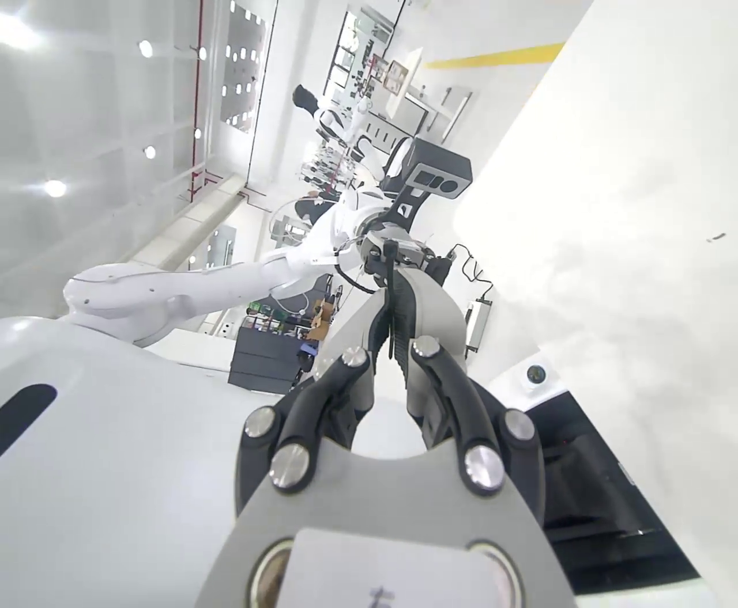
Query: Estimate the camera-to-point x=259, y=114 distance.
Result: 622.3 cm
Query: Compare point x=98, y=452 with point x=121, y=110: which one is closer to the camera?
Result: point x=98, y=452
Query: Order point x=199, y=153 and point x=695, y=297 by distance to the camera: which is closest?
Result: point x=695, y=297
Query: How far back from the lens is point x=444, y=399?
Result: 7.4 cm
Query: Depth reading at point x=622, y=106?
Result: 37.3 cm
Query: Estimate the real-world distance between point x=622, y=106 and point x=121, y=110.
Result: 693.5 cm
